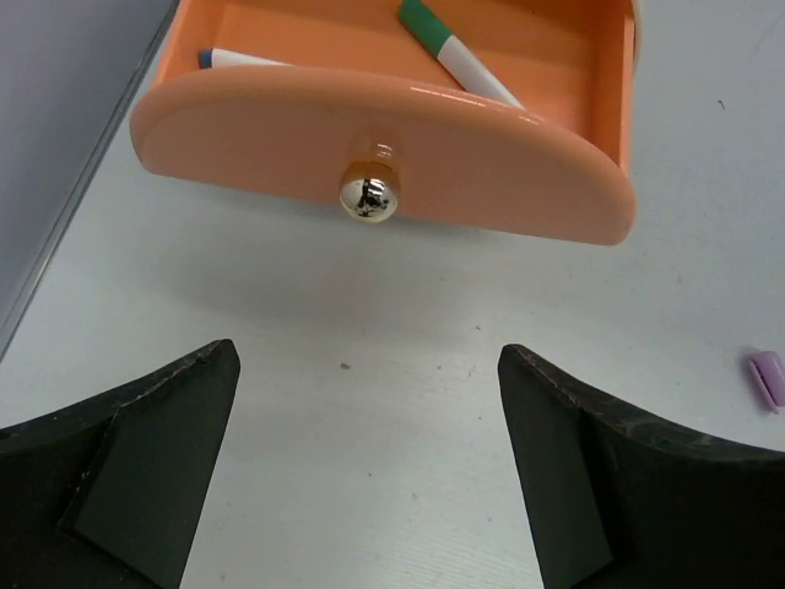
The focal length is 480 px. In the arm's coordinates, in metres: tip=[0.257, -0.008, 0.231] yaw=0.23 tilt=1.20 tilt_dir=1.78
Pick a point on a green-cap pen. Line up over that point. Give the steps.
Green-cap pen: at (464, 68)
Going straight down, the gripper lands at: (361, 411)
Gap right in the picture ≈ 0.042 m
Gap up in the picture ≈ 0.135 m
Picture right, in the arm's axes = (cos(yaw), sin(yaw)) = (cos(0.23), sin(0.23)) = (0.974, 0.228)
Picture up, in the arm's axes = (-sin(yaw), cos(yaw)) = (-0.228, 0.974)
Move = gap right × picture right + gap up × picture up = 0.042 × (0.974, 0.228) + 0.135 × (-0.228, 0.974) = (0.010, 0.141) m
New position = tip + move = (0.257, -0.008) + (0.010, 0.141) = (0.267, 0.133) m
Length of the move = √(0.010² + 0.141²) = 0.141 m
Already lined up (within 0.02 m)? 0.141 ≥ 0.02, so no
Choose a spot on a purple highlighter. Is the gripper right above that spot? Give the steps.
Purple highlighter: at (767, 367)
Going straight down, the gripper lands at: (361, 411)
Gap right in the picture ≈ 0.297 m
Gap up in the picture ≈ 0.031 m
Picture right, in the arm's axes = (cos(yaw), sin(yaw)) = (cos(0.23), sin(0.23)) = (0.974, 0.228)
Picture up, in the arm's axes = (-sin(yaw), cos(yaw)) = (-0.228, 0.974)
Move = gap right × picture right + gap up × picture up = 0.297 × (0.974, 0.228) + 0.031 × (-0.228, 0.974) = (0.282, 0.098) m
New position = tip + move = (0.257, -0.008) + (0.282, 0.098) = (0.539, 0.090) m
Length of the move = √(0.282² + 0.098²) = 0.299 m
Lined up (within 0.02 m)? 0.299 ≥ 0.02, so no
